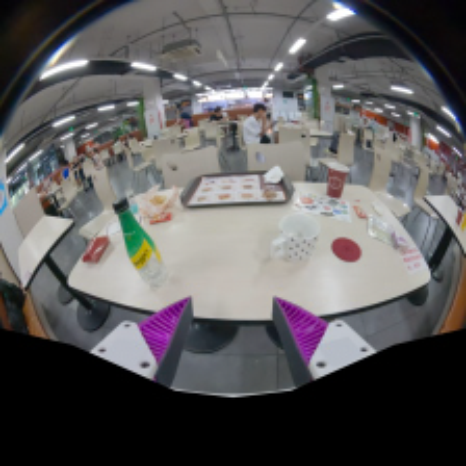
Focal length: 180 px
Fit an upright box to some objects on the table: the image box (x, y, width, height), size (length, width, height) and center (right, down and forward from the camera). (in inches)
white polka dot mug: [270, 214, 50, 48], [4.3, 3.3, 3.2], [5.7, 0.6, 15.9] in

